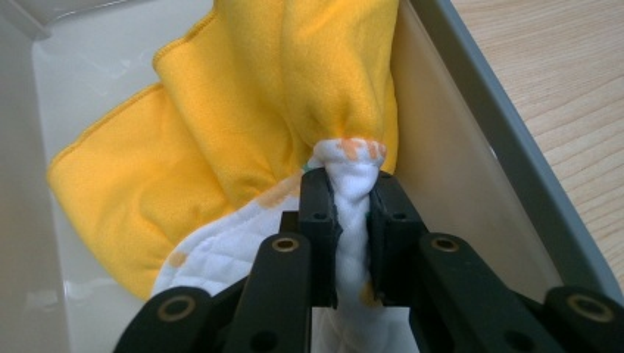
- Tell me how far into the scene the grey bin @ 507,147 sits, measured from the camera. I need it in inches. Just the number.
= 3.7
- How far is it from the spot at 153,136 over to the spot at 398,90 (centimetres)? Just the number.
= 11.1
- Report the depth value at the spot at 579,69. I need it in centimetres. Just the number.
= 20.5
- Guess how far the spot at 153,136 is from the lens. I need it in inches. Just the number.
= 5.7
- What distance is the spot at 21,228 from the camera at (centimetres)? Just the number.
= 14.5
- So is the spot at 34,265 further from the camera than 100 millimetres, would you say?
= yep
